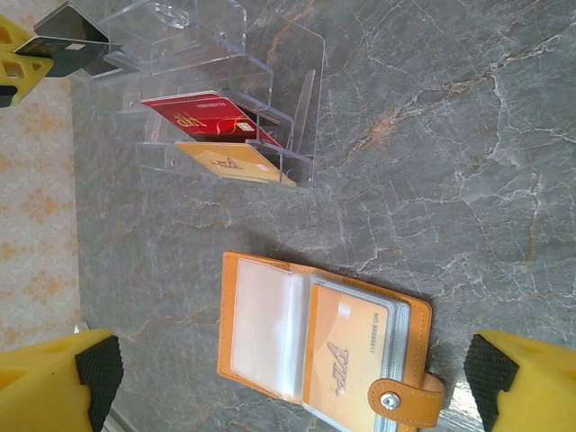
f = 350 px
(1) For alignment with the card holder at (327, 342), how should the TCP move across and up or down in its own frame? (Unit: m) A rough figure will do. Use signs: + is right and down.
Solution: [0.02, 0.10]
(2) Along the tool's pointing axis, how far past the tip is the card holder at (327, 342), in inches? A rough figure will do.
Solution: 4
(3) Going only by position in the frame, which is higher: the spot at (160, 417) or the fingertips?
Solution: the fingertips
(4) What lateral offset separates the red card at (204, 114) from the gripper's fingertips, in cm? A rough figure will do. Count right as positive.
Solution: -5
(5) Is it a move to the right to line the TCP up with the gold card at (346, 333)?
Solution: yes
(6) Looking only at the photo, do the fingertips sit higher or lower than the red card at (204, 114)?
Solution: lower
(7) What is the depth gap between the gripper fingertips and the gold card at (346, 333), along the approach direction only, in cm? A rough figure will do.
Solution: 9
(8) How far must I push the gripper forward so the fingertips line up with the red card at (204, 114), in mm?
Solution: 157
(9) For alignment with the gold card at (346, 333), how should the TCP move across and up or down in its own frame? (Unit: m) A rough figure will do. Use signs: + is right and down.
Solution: [0.03, 0.09]
